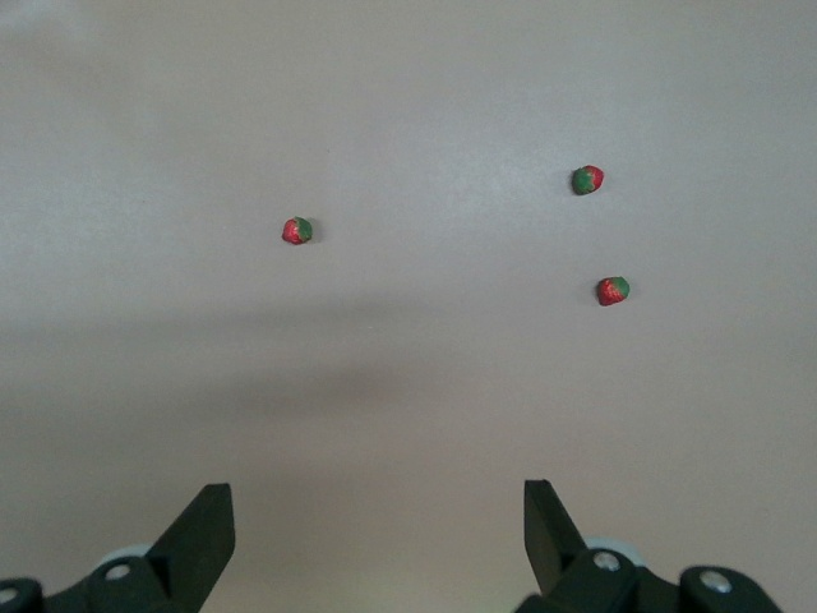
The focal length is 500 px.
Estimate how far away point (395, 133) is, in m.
0.58
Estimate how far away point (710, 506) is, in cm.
64.3
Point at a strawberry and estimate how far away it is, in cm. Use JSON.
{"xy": [614, 287], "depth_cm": 58.1}
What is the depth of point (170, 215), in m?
0.61
